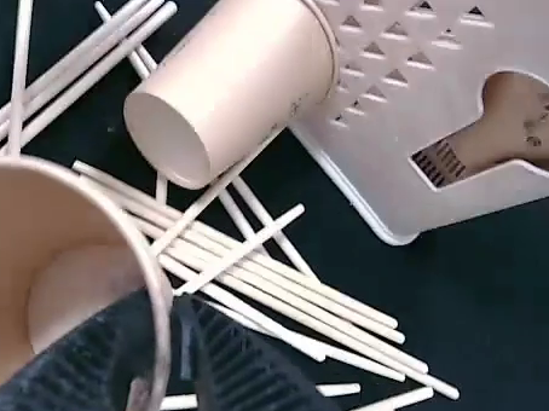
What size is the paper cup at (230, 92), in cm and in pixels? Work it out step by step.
Physical size ≈ 10.1 cm
Edges: (160, 170), (313, 1)
Size in the image = √((313 − 160)² + (170 − 1)²) = 228 px
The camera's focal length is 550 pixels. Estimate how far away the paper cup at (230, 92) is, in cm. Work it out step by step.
Distance = focal length × physical size / size in the image = 550 × 10.1 / 228 = 24.4 cm
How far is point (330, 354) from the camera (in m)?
0.286
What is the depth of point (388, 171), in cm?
28.6
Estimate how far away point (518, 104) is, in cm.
22.7
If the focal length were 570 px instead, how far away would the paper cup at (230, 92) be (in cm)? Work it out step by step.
Distance = focal length × physical size / size in the image = 570 × 10.1 / 228 = 25.2 cm
